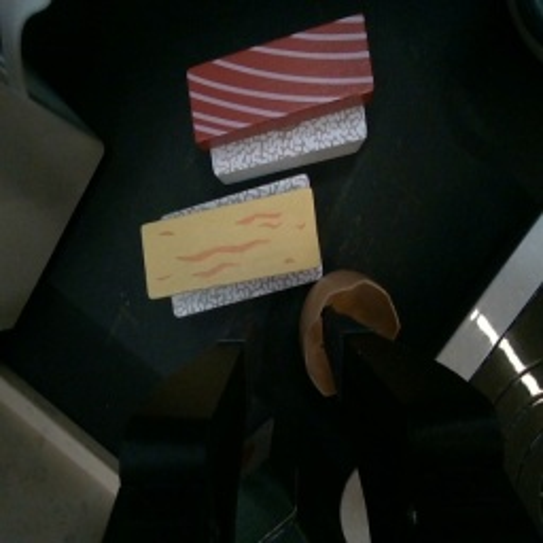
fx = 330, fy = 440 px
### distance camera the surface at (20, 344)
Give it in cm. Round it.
17 cm.

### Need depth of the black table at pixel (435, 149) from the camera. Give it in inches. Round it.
6 in.

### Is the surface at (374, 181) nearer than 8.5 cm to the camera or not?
No.

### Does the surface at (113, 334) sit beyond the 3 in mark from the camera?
Yes.

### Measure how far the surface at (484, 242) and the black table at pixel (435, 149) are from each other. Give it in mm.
39 mm.

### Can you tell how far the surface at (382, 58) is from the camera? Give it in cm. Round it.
15 cm.

